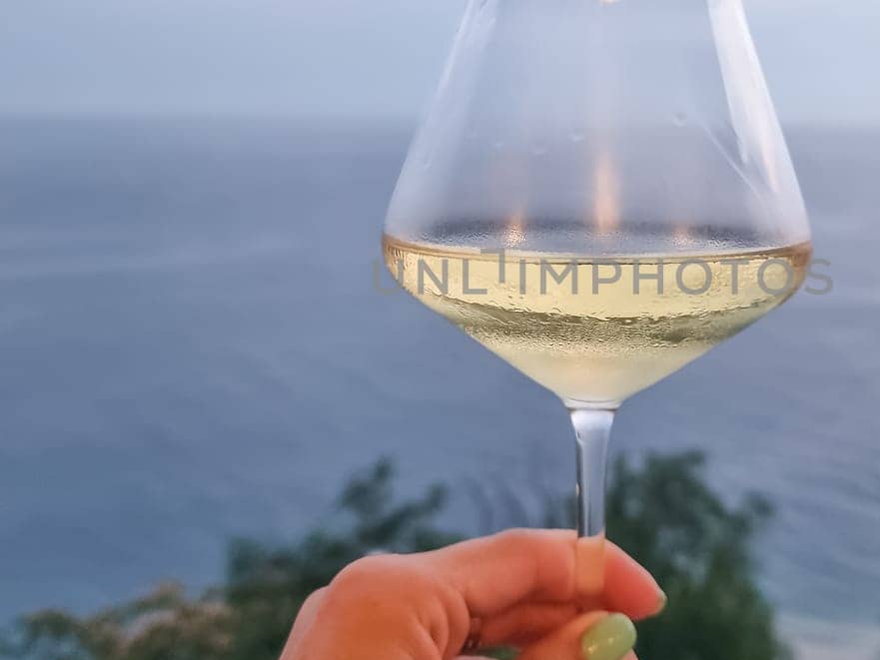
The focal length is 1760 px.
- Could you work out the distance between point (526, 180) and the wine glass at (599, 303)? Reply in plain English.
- The distance separating point (526, 180) and the wine glass at (599, 303) is roughly 1.2 inches.
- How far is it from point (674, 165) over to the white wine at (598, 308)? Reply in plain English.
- From point (674, 165) to the white wine at (598, 308) it is 1.4 inches.
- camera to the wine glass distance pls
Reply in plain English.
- The camera depth at the wine glass is 14.5 inches.
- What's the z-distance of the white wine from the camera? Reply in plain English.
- The depth of the white wine is 14.6 inches.
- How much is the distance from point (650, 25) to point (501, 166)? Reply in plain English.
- From point (650, 25) to point (501, 166) it is 1.8 inches.
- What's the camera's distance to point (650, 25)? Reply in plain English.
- By my estimate, point (650, 25) is 15.0 inches from the camera.
